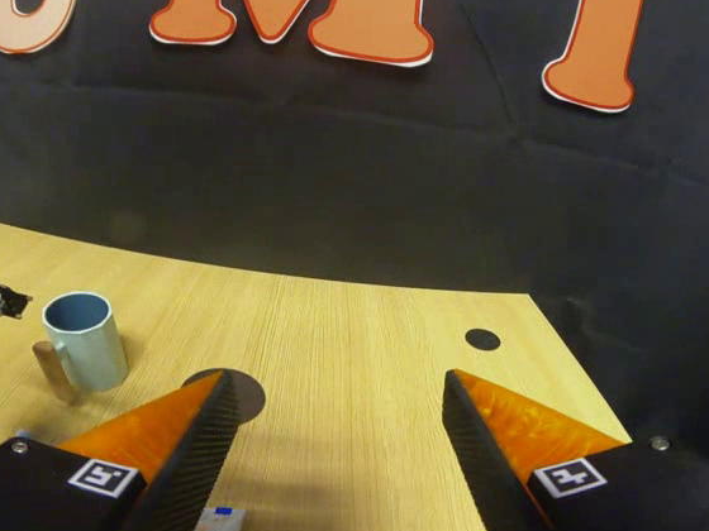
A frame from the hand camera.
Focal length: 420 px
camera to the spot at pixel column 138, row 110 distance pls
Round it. 19 inches
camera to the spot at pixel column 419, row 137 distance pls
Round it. 20 inches
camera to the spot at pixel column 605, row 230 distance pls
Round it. 24 inches
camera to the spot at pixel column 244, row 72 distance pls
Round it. 18 inches
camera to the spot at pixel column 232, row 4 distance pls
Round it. 16 inches
